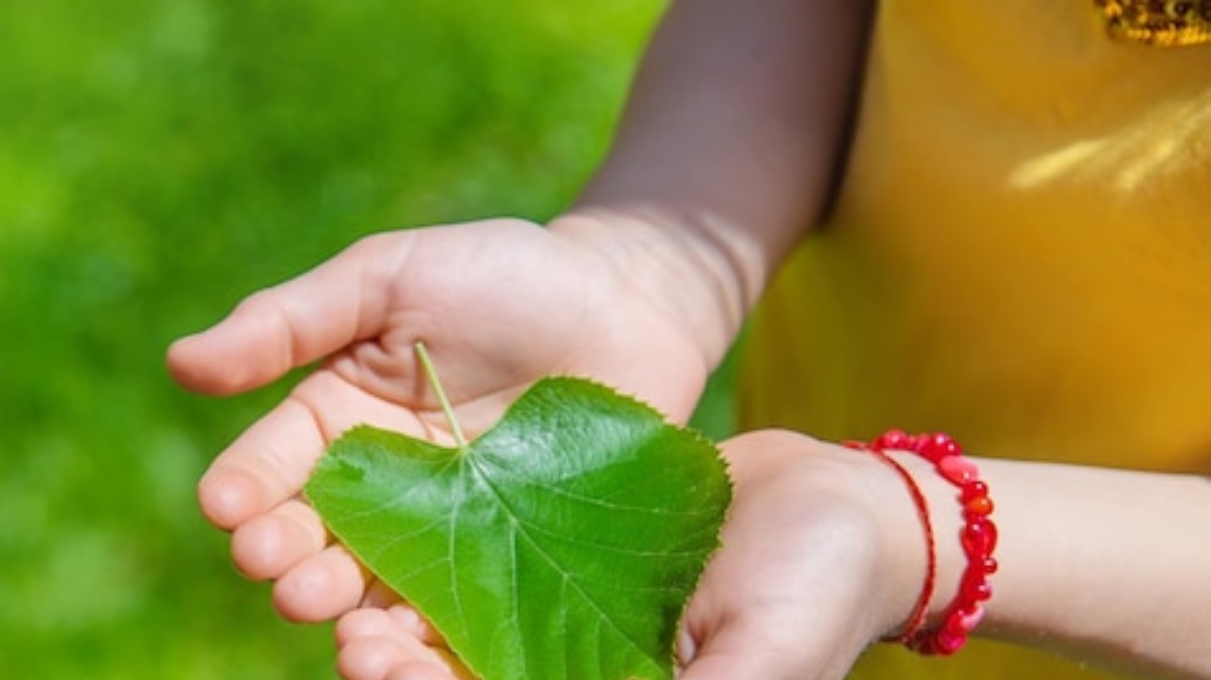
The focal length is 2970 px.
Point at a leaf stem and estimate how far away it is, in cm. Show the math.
Position in the image: (439, 393)
Edges: (416, 342), (465, 446)
Span in pixels = sqrt((465 - 416)^2 + (446 - 342)^2) = 115 px
Real span ≈ 2.5 cm
Depth = focal length * real span / span in pixels = 2970 * 2.5 / 115 = 64.6 cm
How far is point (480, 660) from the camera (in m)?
0.619
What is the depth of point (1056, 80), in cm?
60.8
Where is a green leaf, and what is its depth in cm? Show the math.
Position in the image: (536, 536)
Edges: (307, 495), (710, 556)
Span in pixels = sqrt((710 - 307)^2 + (556 - 495)^2) = 408 px
Real span ≈ 8.9 cm
Depth = focal length * real span / span in pixels = 2970 * 8.9 / 408 = 64.8 cm
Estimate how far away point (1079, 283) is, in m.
0.619
